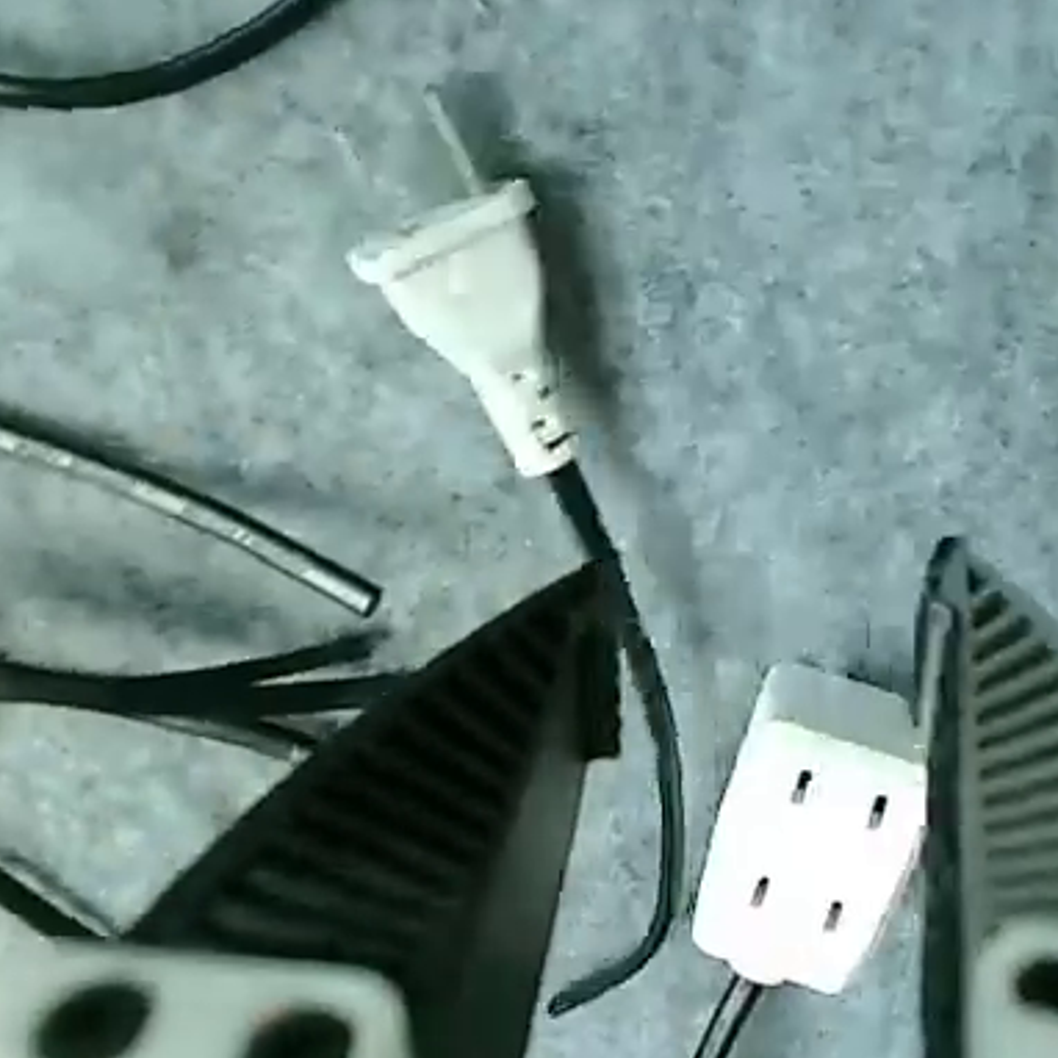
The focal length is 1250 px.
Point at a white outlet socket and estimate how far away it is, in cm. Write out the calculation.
Position in the image: (810, 857)
Edges: (767, 984), (866, 687)
Size in pixels = √((866 − 767)² + (984 − 687)²) = 313 px
True size ≈ 5.2 cm
Depth = focal length × true size ÷ size in pixels = 1250 × 5.2 ÷ 313 = 20.8 cm
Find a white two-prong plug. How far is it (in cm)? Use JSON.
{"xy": [466, 297], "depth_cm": 16.4}
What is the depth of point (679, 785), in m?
0.20
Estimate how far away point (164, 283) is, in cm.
17.4
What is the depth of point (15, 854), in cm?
22.2
